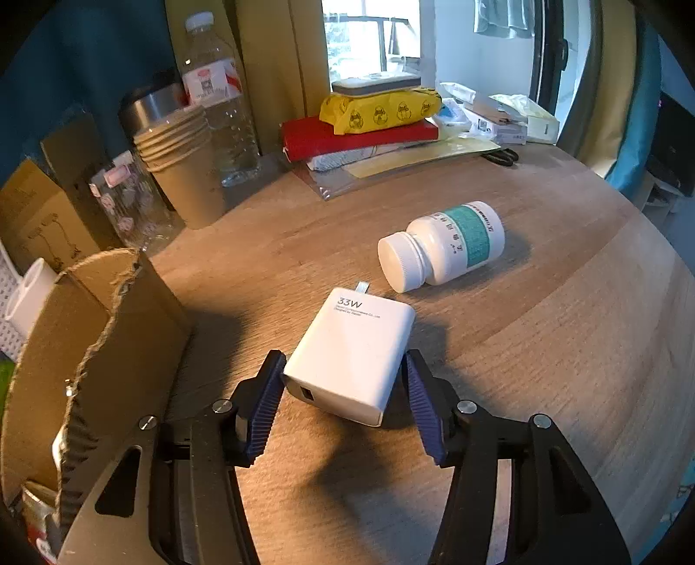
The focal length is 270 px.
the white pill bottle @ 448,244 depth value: 13.9 cm
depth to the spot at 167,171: 18.3 cm
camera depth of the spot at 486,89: 161.4 cm
